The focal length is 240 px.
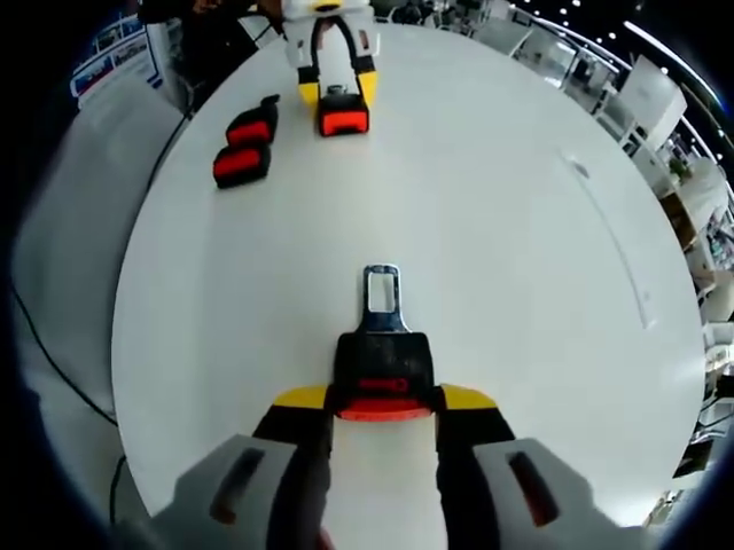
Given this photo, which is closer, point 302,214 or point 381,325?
point 381,325

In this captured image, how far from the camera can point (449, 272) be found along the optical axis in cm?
16.1

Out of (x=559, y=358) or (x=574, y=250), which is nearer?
(x=559, y=358)

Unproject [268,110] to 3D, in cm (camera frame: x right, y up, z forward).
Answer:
(-11.1, 18.0, 19.2)

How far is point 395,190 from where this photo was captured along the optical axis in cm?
18.8

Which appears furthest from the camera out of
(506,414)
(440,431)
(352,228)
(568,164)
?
(568,164)

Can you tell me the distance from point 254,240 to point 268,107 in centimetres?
16.6

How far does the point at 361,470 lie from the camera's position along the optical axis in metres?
0.109

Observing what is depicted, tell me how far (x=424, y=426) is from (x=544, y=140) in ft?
1.361

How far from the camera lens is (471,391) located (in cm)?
9.6

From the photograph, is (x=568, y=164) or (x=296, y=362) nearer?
(x=296, y=362)

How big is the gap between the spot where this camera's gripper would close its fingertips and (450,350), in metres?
0.049

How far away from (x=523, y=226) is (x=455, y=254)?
8.2 cm

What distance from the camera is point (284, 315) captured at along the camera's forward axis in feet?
0.470

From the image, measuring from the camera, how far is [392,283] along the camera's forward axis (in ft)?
0.501

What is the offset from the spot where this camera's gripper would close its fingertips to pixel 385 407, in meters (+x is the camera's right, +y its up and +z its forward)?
(0.001, 0.003, -0.023)

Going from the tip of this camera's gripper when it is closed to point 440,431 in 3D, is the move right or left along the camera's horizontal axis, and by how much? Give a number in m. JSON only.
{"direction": "right", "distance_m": 0.023}

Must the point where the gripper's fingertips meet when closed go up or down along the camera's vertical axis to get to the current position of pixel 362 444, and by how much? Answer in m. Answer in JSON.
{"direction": "down", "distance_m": 0.031}

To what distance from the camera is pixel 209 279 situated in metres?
0.149

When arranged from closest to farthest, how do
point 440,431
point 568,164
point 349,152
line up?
point 440,431 < point 349,152 < point 568,164

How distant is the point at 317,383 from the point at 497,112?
0.425 m

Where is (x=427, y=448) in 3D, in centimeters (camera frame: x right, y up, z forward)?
(3.1, -9.8, 11.6)

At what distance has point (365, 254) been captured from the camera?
0.534 feet

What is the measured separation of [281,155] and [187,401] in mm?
227

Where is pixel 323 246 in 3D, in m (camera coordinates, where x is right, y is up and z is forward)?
(-0.035, 0.024, 0.164)

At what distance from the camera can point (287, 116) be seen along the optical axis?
0.236m

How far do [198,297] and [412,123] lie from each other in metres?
0.275
